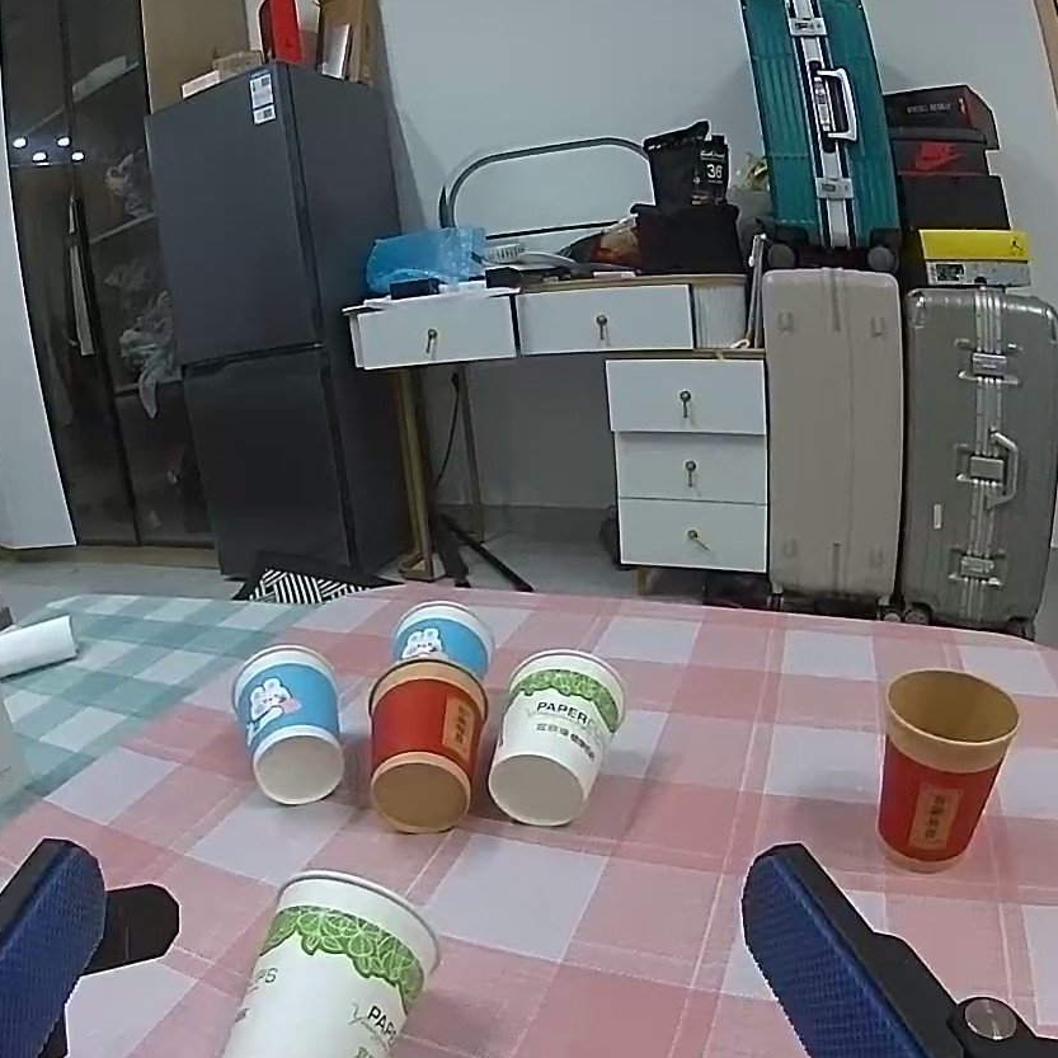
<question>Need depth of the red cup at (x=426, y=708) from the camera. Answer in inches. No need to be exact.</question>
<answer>17</answer>
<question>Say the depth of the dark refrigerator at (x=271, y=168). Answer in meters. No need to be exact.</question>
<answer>1.73</answer>
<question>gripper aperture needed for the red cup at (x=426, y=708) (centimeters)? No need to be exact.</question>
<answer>6</answer>
